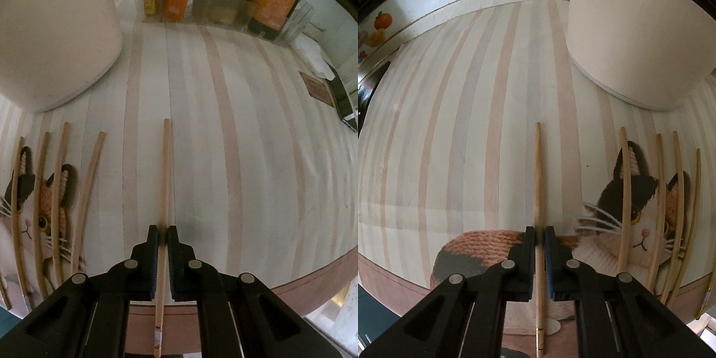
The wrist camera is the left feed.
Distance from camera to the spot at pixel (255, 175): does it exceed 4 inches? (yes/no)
Yes.

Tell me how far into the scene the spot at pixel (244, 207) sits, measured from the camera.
Roughly 0.131 meters.

